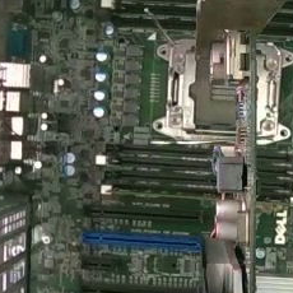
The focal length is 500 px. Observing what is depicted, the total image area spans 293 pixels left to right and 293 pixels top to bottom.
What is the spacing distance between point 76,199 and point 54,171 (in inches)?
1.09

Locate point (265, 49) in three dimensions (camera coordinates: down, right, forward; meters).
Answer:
(-0.072, 0.088, 0.368)

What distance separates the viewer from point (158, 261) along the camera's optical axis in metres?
0.39

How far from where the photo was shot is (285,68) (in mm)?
368

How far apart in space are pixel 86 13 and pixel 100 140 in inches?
3.78

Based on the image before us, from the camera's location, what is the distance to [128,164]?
1.260ft

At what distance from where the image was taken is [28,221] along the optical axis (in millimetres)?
393

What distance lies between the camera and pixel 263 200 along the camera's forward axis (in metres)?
0.37

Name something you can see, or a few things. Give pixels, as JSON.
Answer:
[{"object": "gpu", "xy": [231, 181]}]

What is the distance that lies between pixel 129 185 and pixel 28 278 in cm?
11.0

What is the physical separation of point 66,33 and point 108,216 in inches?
5.57

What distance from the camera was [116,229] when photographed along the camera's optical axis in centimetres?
38.9

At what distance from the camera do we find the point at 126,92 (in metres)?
0.38

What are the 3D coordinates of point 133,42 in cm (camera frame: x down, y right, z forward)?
(-7.8, -0.9, 38.3)

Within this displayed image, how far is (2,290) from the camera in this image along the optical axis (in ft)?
1.17
